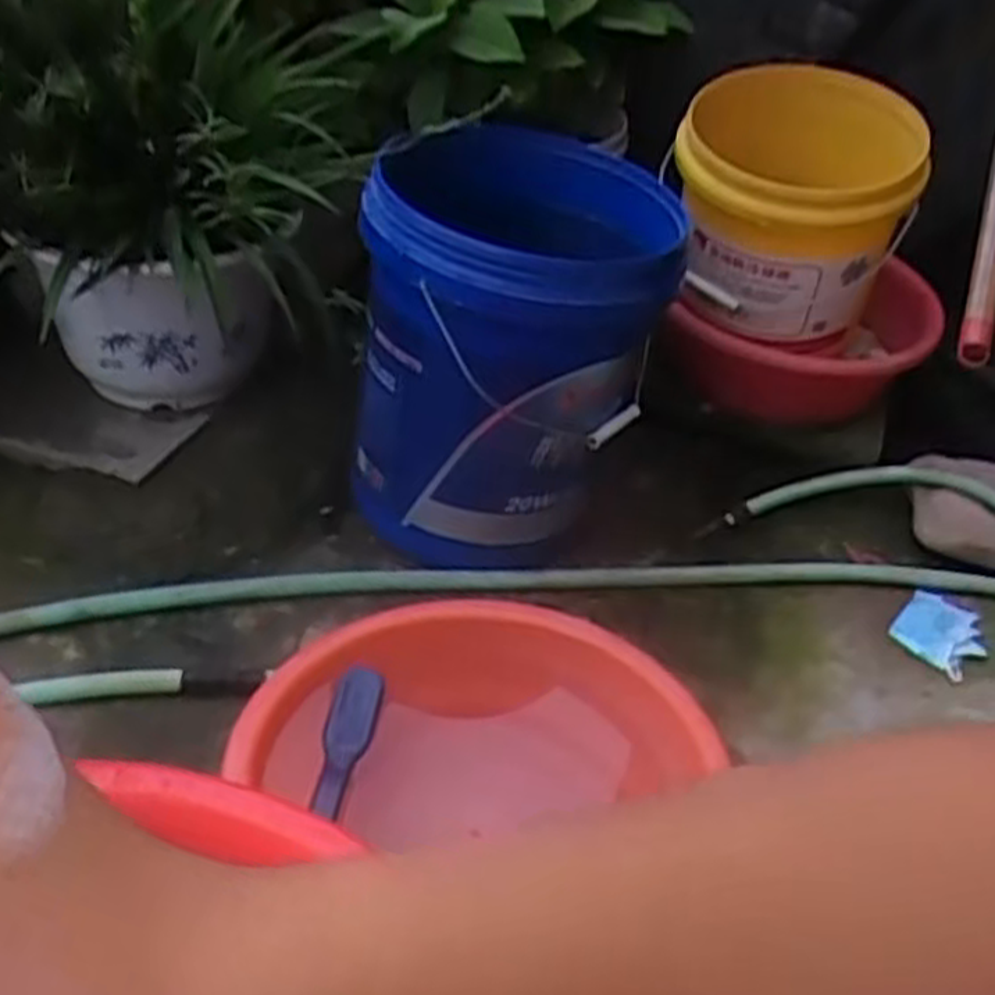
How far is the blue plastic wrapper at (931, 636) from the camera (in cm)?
109.0
